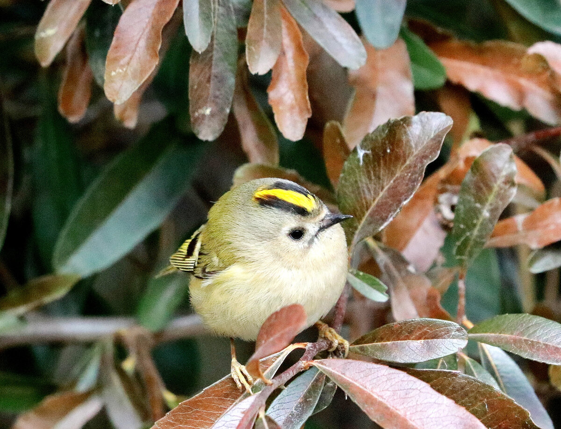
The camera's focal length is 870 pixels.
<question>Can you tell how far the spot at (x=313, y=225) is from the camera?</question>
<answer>27.0 cm</answer>
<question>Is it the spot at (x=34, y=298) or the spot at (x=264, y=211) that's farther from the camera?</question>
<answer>the spot at (x=34, y=298)</answer>
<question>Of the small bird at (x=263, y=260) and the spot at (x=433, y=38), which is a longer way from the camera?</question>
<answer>the spot at (x=433, y=38)</answer>
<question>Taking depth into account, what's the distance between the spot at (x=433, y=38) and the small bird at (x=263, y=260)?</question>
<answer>11.6 cm</answer>
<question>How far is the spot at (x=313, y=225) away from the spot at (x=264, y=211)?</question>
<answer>1.8 cm</answer>
